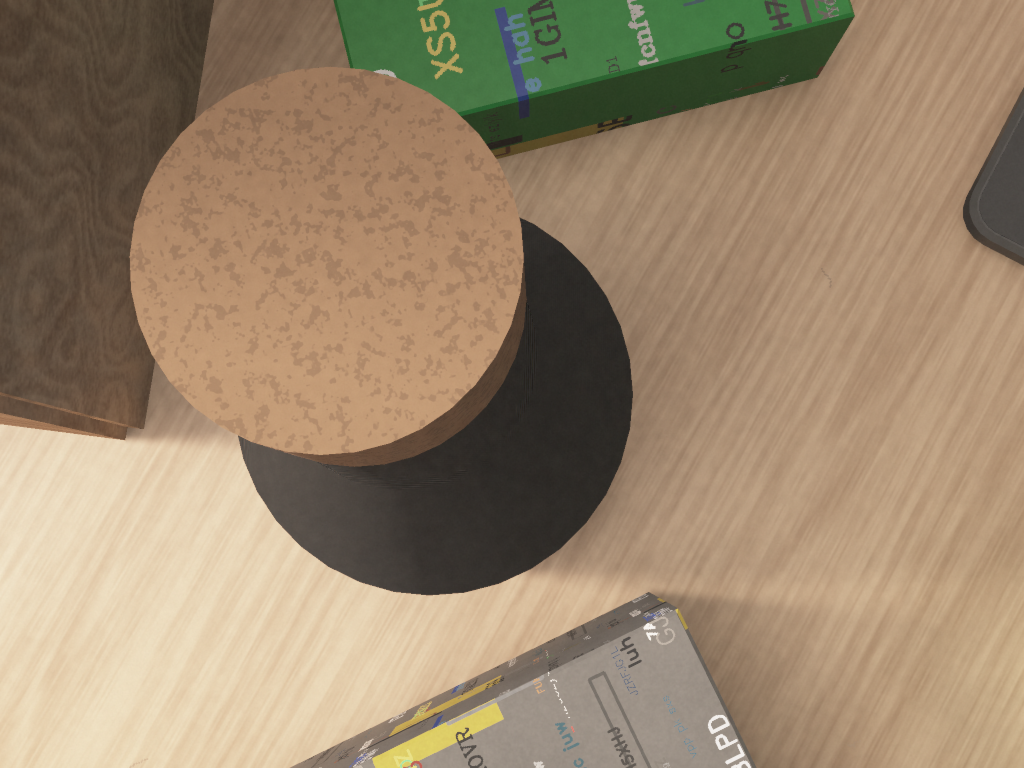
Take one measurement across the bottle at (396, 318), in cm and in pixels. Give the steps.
Real size ≈ 2.7 cm
Edge pixels: (239, 439), (525, 220)
Apparent size = √((525 − 239)² + (439 − 220)²) = 360 px
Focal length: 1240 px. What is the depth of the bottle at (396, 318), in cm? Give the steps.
Depth = focal length × real size / apparent size = 1240 × 2.7 / 360 = 9.3 cm
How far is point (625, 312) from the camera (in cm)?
32.7
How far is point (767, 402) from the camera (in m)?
0.323
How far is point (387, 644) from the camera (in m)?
0.318
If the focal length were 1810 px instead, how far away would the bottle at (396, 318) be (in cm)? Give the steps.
Depth = focal length × real size / apparent size = 1810 × 2.7 / 360 = 13.6 cm
